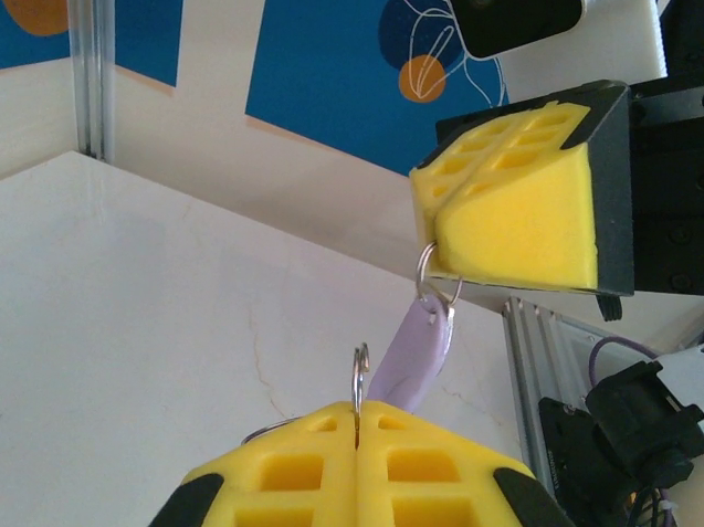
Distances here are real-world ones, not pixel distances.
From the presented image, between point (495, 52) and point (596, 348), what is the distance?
2.031 feet

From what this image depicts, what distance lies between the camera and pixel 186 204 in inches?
25.20

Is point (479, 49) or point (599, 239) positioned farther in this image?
point (479, 49)

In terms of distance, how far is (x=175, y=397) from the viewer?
395mm

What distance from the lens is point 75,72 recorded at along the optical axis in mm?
630

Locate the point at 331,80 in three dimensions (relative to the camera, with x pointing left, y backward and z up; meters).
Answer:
(0.029, -0.601, 0.254)

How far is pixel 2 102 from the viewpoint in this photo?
1.766 feet

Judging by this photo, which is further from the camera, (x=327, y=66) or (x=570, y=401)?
(x=327, y=66)

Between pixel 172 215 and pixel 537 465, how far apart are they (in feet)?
1.810

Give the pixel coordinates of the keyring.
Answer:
(359, 375)

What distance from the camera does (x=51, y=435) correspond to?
338 millimetres

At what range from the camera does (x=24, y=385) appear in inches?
14.25

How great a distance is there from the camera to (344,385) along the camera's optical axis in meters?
0.466

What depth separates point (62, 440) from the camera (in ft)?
1.107

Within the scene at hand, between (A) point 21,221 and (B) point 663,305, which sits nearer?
(A) point 21,221

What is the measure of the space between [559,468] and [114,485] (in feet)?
1.379

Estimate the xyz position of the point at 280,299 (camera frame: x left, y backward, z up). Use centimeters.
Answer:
(8.9, -54.1, -4.5)

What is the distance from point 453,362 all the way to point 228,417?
0.284 m

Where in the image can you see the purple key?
(412, 352)
